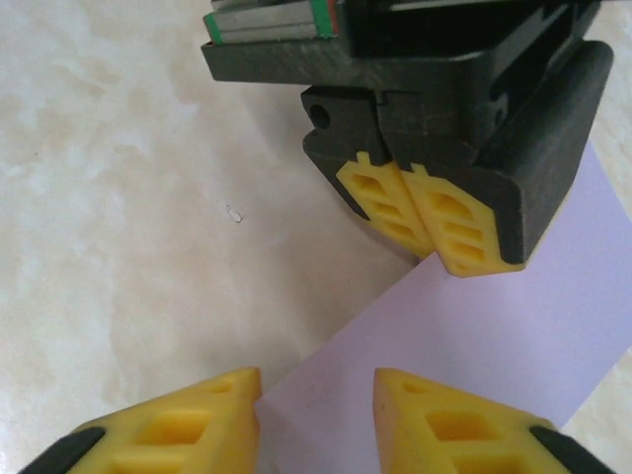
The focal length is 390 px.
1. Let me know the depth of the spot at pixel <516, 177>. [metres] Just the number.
0.067
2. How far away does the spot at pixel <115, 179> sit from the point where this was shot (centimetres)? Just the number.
12.8
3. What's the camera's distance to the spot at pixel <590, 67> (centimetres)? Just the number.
8.3
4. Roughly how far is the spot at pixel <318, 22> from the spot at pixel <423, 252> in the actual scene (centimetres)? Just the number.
8.0
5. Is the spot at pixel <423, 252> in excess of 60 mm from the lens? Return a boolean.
True
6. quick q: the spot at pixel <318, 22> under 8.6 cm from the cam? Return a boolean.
True
